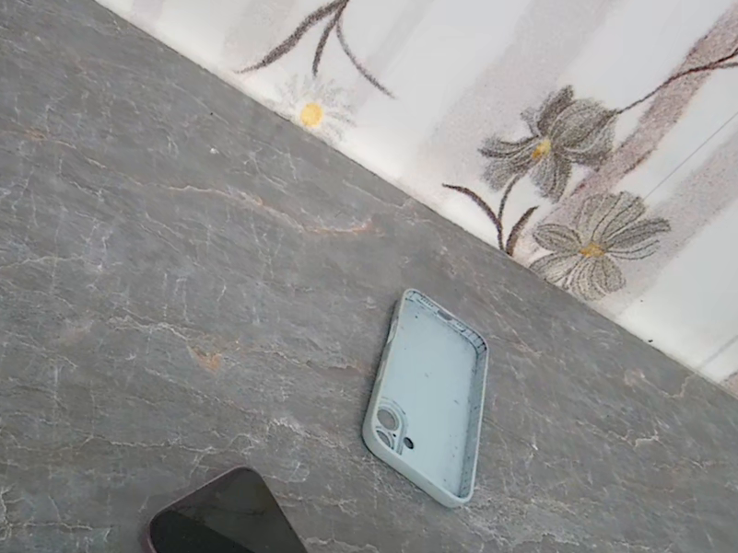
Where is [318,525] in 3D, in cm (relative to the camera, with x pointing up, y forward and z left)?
(-12.3, 31.7, 2.6)

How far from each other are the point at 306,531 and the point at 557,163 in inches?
16.34

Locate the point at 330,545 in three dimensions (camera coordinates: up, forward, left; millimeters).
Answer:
(-131, 314, 20)

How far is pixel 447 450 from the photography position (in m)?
0.407

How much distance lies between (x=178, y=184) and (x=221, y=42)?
193 mm

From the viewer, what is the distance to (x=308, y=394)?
0.370 metres

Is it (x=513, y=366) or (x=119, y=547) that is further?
(x=513, y=366)

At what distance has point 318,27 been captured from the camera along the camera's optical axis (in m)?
0.556

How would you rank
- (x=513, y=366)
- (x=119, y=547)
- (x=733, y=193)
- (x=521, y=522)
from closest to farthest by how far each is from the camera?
(x=119, y=547) < (x=521, y=522) < (x=513, y=366) < (x=733, y=193)

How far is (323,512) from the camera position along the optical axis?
1.065 feet

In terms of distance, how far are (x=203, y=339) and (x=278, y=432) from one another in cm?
6.6

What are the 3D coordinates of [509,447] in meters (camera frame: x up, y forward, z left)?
(-0.110, 0.447, -0.089)

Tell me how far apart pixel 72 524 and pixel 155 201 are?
0.217 metres

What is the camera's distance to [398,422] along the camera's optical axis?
1.304ft

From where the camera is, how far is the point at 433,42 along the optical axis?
56.3cm

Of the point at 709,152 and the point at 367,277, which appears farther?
the point at 709,152

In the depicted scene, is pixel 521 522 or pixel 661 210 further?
pixel 661 210

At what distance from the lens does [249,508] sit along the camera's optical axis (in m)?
0.287

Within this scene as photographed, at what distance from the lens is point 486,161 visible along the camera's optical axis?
618mm

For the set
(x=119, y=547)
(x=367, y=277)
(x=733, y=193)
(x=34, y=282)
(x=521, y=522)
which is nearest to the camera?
(x=119, y=547)

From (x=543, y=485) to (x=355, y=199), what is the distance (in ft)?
0.804

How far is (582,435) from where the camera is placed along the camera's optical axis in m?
0.505

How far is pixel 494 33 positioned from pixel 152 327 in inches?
14.53
